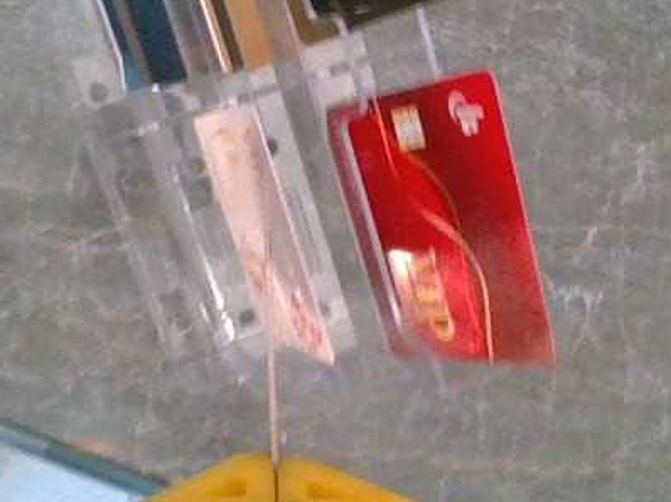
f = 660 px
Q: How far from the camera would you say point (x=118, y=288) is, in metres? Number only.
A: 0.261
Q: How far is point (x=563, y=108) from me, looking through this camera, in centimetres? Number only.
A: 30.2
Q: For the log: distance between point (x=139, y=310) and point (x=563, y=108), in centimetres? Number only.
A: 20.6
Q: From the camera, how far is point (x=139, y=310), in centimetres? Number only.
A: 26.5
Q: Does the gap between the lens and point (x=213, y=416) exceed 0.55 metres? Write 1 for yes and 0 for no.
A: 0
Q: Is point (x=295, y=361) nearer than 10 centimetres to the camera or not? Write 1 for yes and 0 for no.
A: 0
